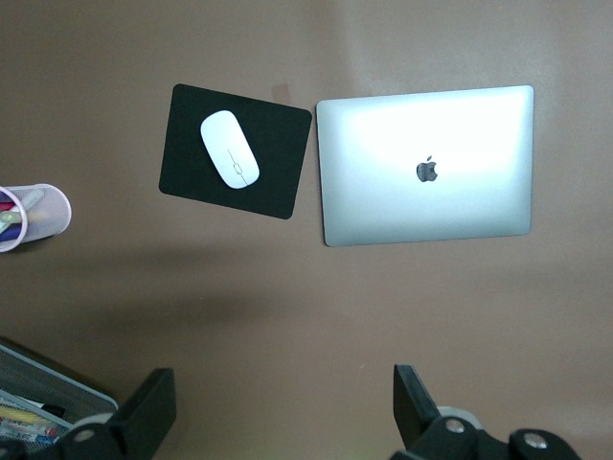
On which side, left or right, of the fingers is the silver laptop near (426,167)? My answer: right.
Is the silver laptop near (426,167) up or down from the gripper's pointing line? You'd move up.
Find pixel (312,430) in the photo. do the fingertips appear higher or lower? The fingertips are higher in the photo.
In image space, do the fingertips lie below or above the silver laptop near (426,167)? The fingertips appear below the silver laptop near (426,167) in the camera image.
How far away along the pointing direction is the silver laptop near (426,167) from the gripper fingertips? 14.9 in ahead.
